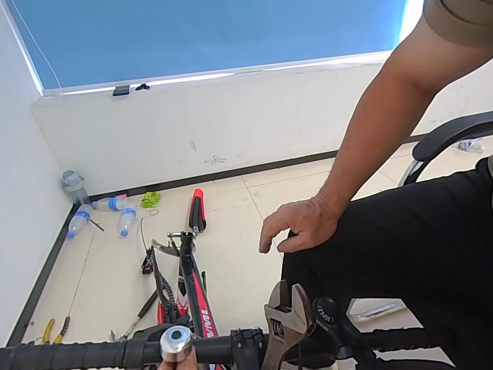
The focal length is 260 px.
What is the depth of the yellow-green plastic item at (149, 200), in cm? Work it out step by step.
Edge pixels: (141, 200), (159, 200)
True size ≈ 9.9 cm
Size in the image = 159 − 141 = 18 px
Depth = focal length × true size ÷ size in the image = 260 × 9.9 ÷ 18 = 143.0 cm
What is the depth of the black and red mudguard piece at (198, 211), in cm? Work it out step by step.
Edge pixels: (197, 188), (197, 234)
True size ≈ 22.7 cm
Size in the image = 234 − 188 = 46 px
Depth = focal length × true size ÷ size in the image = 260 × 22.7 ÷ 46 = 128.3 cm
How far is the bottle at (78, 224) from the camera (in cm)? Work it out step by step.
Edge pixels: (89, 204), (68, 239)
True size ≈ 19.5 cm
Size in the image = √((89 − 68)² + (239 − 204)²) = 41 px
Depth = focal length × true size ÷ size in the image = 260 × 19.5 ÷ 41 = 123.7 cm
